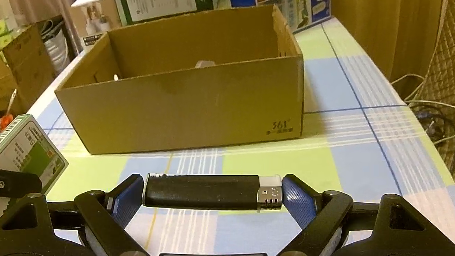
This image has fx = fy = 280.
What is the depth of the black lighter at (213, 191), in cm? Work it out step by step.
Actual span ≈ 1.9 cm
Edges: (213, 174), (213, 210)
Span in the image = 210 - 174 = 36 px
Distance from the camera = focal length × actual span / span in the image = 280 × 1.9 / 36 = 14.8 cm
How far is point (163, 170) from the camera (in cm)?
37.0
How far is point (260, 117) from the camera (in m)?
0.352
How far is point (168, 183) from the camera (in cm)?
13.9
